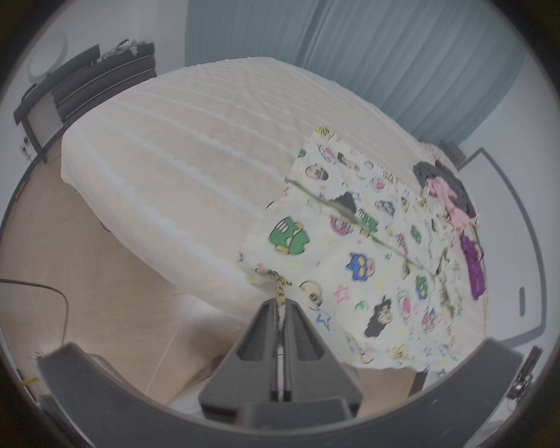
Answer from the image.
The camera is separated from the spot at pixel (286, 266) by 16.9cm.
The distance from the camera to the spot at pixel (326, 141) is 31.4cm.
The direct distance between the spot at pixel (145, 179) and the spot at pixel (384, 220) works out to 40.5cm.
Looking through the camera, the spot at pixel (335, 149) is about 30.8cm away.
